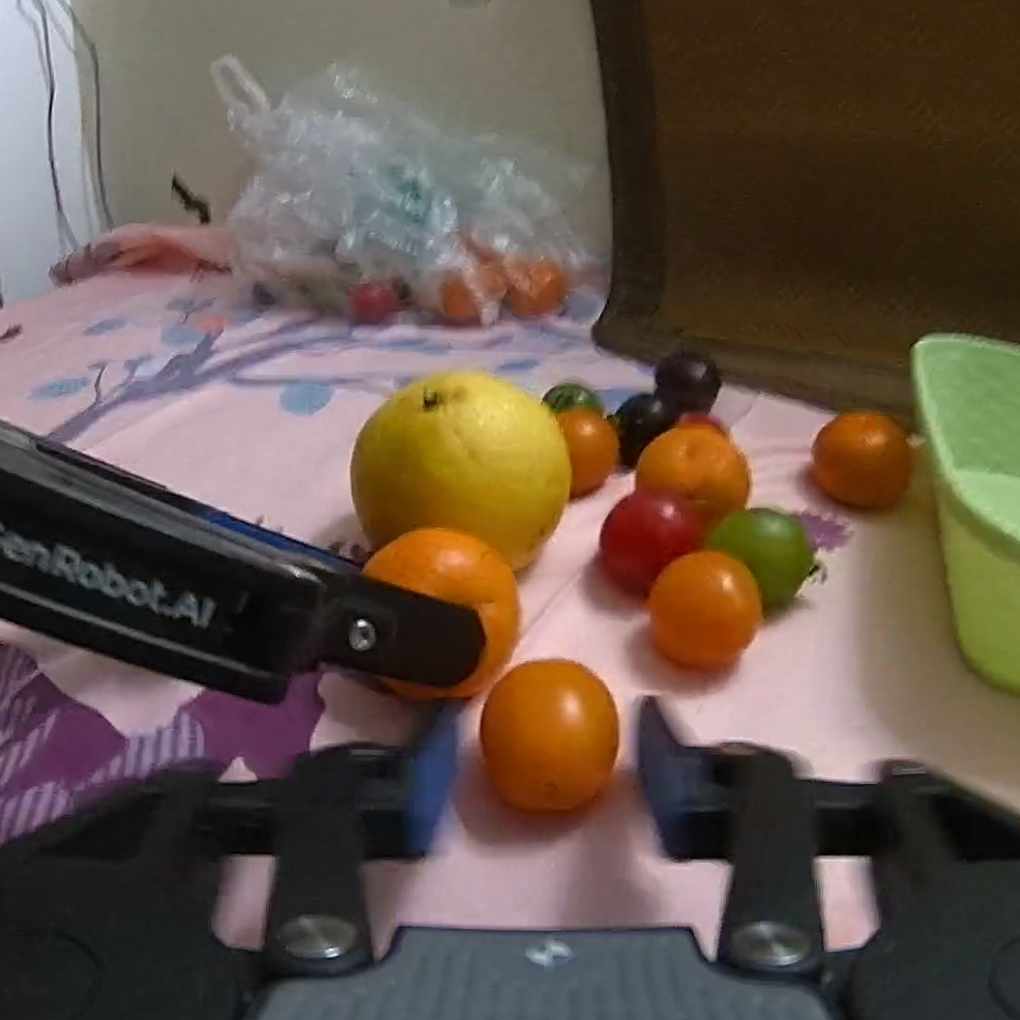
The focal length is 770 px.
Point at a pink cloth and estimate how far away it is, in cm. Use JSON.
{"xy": [230, 403], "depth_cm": 34.9}
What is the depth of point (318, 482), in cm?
28.4
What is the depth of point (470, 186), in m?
0.447
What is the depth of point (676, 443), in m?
0.239
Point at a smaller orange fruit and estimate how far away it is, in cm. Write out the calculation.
Pixel: (702, 604)
Edge pixels: (705, 551), (705, 670)
Span in pixels = 670 - 551 = 119 px
Actual span: about 3.0 cm
Distance = focal length * actual span / span in pixels = 770 * 3.0 / 119 = 19.4 cm
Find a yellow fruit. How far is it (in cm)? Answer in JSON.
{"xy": [466, 449], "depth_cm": 19.9}
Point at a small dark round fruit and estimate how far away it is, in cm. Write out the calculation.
Pixel: (685, 375)
Edge pixels: (656, 382), (721, 382)
Span in pixels = 721 - 656 = 65 px
Actual span: about 2.9 cm
Distance = focal length * actual span / span in pixels = 770 * 2.9 / 65 = 34.4 cm
